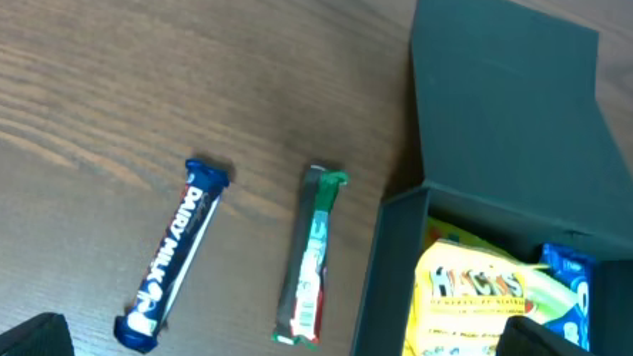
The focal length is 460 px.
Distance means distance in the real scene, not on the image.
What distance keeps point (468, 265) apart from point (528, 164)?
0.335 feet

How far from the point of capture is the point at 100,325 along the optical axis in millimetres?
328

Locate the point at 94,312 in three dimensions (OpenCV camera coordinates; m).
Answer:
(-0.164, 0.099, 0.329)

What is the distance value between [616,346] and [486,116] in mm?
205

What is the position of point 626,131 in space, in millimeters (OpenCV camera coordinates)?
(310, -47, 486)

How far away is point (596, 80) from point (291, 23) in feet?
1.043

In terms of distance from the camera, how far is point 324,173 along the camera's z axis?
0.375m

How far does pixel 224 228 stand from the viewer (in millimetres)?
366

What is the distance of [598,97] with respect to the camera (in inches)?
19.13

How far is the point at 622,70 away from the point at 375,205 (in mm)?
315

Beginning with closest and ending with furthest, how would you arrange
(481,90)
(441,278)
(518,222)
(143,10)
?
(441,278) < (518,222) < (143,10) < (481,90)

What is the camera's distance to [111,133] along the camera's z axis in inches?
14.08

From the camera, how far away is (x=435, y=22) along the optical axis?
0.454 meters

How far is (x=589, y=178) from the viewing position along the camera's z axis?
39.1cm

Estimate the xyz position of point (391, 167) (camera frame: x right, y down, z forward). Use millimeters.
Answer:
(65, -9, 413)

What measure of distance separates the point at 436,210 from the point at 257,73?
18.8 centimetres

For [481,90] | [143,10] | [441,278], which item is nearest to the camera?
[441,278]

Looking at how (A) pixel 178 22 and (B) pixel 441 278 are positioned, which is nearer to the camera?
(B) pixel 441 278

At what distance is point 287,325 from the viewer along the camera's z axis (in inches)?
13.51

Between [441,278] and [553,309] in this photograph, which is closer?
[441,278]

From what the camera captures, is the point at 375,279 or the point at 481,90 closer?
the point at 375,279

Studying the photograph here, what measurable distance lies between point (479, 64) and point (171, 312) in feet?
1.155

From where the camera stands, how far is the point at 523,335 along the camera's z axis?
0.088 meters
